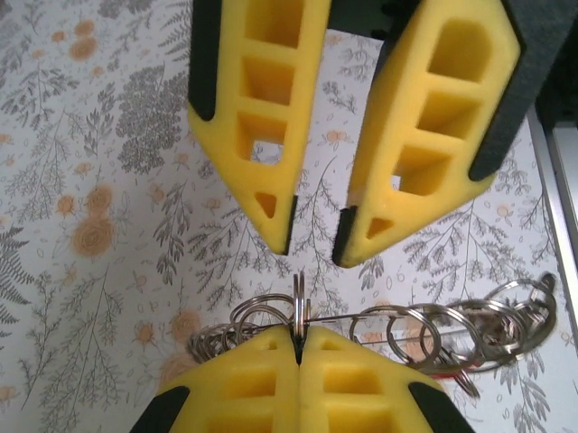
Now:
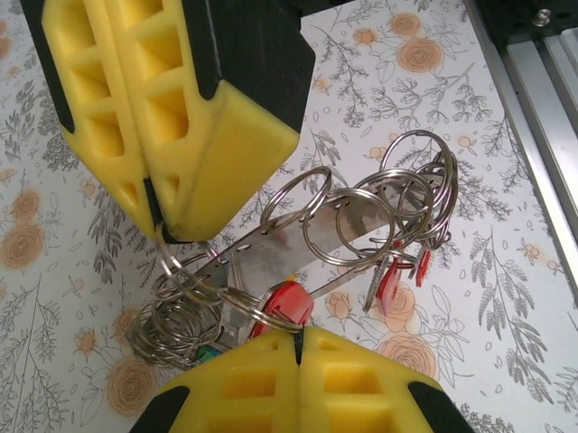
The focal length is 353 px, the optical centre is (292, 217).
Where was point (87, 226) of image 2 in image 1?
[153, 229]
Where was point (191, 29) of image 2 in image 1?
moved
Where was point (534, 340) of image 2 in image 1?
[540, 400]
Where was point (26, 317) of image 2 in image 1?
[93, 301]
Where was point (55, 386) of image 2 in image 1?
[114, 367]
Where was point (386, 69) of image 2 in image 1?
hidden
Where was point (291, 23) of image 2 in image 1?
moved
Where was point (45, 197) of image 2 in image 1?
[117, 195]
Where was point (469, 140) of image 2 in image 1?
[507, 210]
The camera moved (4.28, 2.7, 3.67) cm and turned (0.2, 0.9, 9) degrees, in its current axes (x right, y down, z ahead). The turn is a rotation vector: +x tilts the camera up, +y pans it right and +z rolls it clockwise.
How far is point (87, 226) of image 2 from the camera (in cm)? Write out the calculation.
Match in image 1: (153, 229)
Lens distortion: small
Corrected for the turn = (153, 229) rotated by (-0.2, -0.9, -9) degrees = (150, 252)
Disparity in x = 150 − 87 = 63 px
Pixels from centre = 150 − 292 = -142 px
Depth = (focal length × move right − pixels from centre × move ahead) / disparity = (353 × 4.28 − (-142) × 3.67) / 63 = (1510.84 − (-521.14)) / 63 = 2031.98 / 63 = 32.3 cm
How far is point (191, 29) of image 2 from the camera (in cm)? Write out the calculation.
Match in image 1: it moved, so can't triangulate
Depth ≈ 6.6 cm
